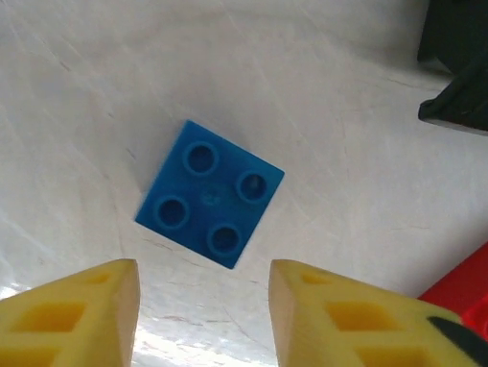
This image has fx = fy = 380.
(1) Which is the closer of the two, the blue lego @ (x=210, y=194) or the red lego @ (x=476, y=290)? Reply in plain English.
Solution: I'd say the blue lego.
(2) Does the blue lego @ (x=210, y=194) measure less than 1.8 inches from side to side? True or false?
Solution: true
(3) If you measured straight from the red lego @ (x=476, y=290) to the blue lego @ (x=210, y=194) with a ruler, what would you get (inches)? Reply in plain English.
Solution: 4.5 inches or so.
